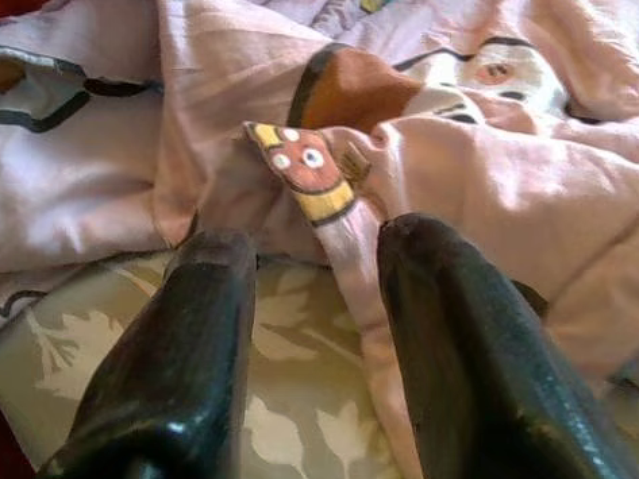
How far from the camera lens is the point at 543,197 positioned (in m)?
0.260

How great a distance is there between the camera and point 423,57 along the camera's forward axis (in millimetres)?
495

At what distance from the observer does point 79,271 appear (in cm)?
33.4

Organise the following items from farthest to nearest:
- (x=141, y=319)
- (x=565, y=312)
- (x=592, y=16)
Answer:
(x=592, y=16)
(x=565, y=312)
(x=141, y=319)

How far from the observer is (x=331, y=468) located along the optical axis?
0.266 meters

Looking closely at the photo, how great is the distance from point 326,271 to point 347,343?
0.053 metres

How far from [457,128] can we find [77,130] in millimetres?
230

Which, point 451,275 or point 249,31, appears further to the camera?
point 249,31

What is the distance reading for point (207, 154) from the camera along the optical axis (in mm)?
323

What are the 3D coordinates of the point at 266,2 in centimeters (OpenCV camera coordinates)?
(-4.9, -21.5, 49.0)

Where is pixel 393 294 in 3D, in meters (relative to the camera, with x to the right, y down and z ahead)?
(0.013, 0.010, 0.097)

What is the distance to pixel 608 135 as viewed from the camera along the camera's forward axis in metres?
0.342

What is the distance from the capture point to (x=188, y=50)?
31.6 cm

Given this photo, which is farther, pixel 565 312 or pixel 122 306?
pixel 122 306

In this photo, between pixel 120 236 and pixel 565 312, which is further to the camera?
pixel 120 236

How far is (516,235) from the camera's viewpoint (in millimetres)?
263

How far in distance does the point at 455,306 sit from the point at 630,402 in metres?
0.275

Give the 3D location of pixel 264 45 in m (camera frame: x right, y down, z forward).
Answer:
(-0.034, -0.115, 0.320)

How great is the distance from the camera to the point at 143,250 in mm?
338

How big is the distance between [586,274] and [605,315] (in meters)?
0.019

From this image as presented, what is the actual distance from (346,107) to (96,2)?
166 millimetres

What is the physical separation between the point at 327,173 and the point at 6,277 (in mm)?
201

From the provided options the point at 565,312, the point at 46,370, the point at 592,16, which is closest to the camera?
the point at 565,312
